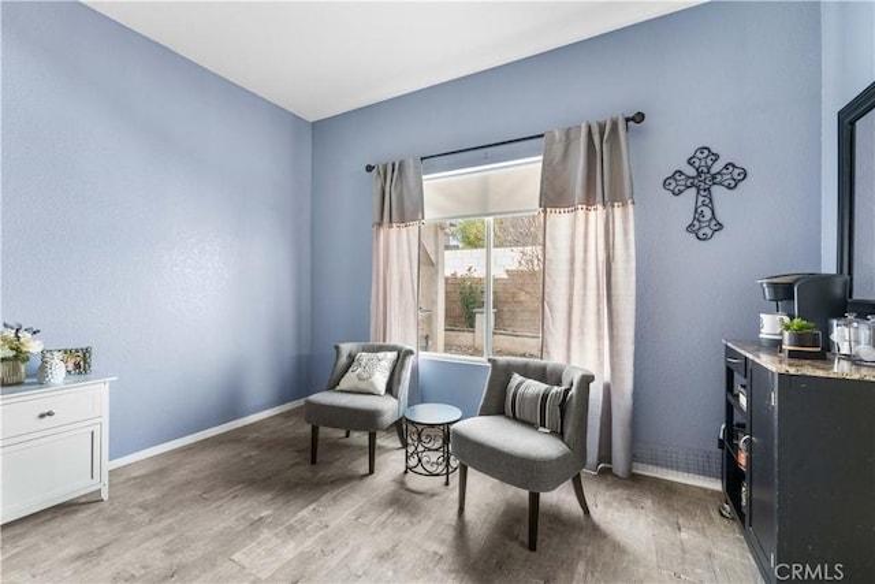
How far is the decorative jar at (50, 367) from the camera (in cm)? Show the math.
Edges: (52, 350), (52, 384)
Real span ~ 18.7 cm
Apparent span = 384 - 350 = 34 px
Focal length ~ 380 px
Depth = focal length * real span / apparent span = 380 * 18.7 / 34 = 209.0 cm
